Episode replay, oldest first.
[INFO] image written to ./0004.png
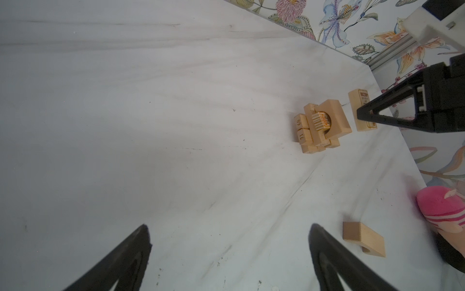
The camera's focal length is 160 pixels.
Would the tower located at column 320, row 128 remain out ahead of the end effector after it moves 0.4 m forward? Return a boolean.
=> false
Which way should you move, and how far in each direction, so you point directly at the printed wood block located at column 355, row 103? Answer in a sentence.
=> To point right at the printed wood block located at column 355, row 103, I need to shift 0.19 m to the right and 0.02 m up.
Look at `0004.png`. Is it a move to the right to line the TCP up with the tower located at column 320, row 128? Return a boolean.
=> true
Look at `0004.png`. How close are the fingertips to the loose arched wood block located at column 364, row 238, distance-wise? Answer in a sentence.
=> The distance separating the loose arched wood block located at column 364, row 238 from the fingertips is 0.29 m.
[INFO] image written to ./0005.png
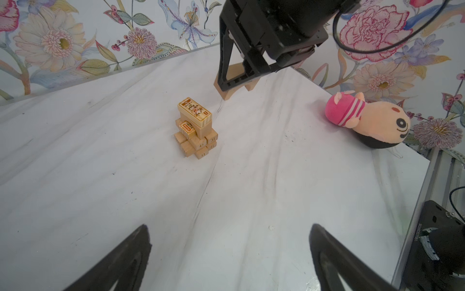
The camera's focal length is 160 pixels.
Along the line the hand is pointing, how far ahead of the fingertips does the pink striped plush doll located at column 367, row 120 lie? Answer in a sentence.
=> Counting only the direction the gripper points, the pink striped plush doll located at column 367, row 120 is ahead of the jaw tips by 0.30 m.
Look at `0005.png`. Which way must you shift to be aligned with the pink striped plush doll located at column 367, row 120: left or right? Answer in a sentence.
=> With respect to the fingers, the pink striped plush doll located at column 367, row 120 is located on the right.
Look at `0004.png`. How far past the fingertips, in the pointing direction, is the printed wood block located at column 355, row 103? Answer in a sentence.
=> Depth-wise, along the approach, the printed wood block located at column 355, row 103 lies in front of the fingers by 0.18 m.
